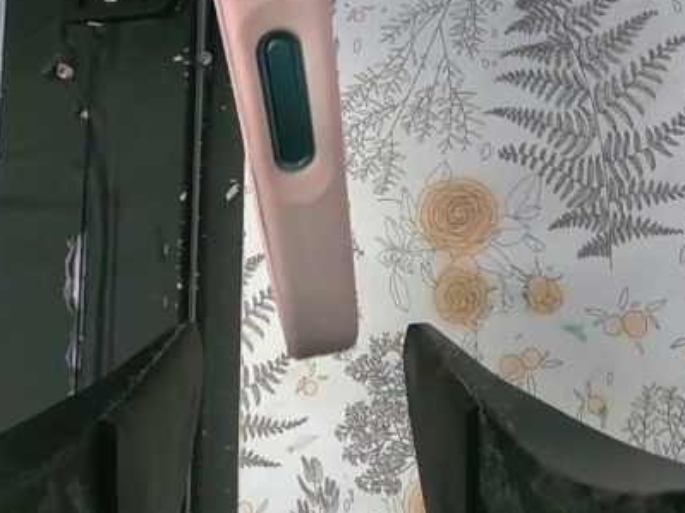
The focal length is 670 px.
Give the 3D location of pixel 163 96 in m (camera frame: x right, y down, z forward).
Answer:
(-0.102, -0.091, 0.377)

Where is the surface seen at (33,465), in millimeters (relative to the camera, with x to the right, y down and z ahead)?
(-34, 23, 71)

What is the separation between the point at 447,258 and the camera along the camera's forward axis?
0.345 m

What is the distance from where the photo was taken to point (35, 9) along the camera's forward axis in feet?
1.291

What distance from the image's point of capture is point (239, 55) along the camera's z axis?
76 mm

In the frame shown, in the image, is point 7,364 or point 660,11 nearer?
point 660,11

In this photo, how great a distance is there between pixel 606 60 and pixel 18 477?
1.125 feet

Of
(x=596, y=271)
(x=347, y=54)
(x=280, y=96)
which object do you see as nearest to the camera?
(x=280, y=96)

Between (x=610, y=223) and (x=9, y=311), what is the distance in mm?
329

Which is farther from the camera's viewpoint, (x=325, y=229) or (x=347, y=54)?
(x=347, y=54)

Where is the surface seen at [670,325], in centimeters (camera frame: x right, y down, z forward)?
(15.5, 3.3, 32.6)

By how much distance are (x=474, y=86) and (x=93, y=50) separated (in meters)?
0.219

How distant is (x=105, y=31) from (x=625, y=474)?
0.389 m

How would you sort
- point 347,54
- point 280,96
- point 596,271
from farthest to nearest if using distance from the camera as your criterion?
point 347,54 > point 596,271 > point 280,96

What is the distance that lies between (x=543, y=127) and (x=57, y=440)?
0.308 m

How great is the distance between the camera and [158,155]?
374 mm

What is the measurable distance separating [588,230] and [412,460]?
0.468 ft

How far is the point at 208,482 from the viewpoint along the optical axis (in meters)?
0.356

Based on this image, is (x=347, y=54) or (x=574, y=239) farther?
(x=347, y=54)

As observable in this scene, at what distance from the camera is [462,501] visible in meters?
0.093

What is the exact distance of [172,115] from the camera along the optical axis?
1.231ft

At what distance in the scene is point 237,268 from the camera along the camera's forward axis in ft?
1.193

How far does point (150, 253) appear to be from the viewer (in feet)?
1.214
